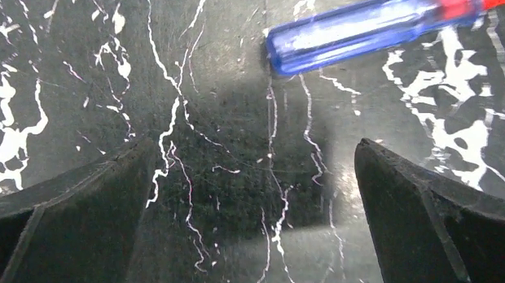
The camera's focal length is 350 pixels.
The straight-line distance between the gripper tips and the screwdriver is 0.071 m.
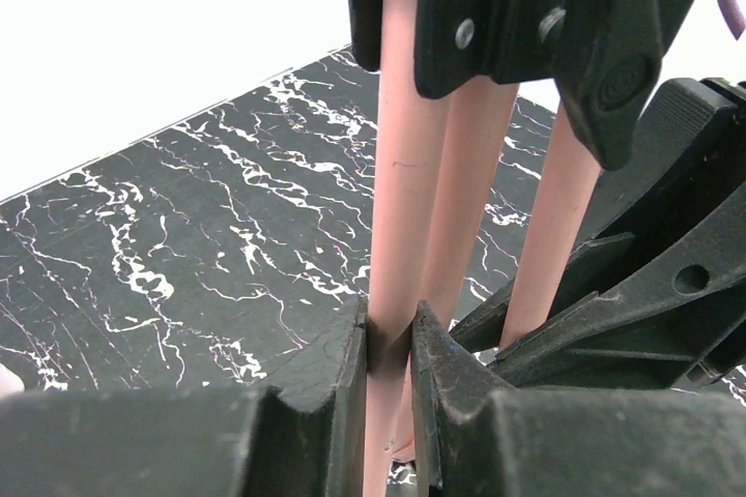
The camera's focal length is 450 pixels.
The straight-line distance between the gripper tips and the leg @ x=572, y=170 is 0.071 m.
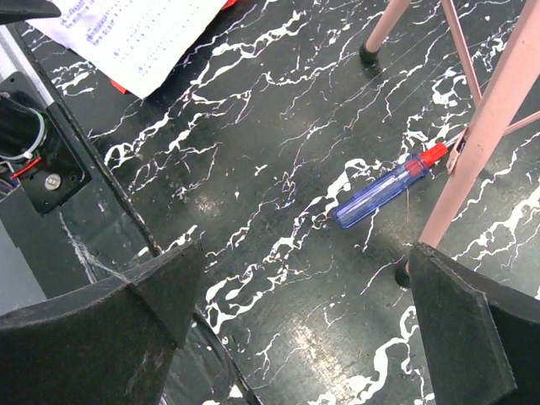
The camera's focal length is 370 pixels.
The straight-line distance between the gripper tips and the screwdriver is 0.201 m.
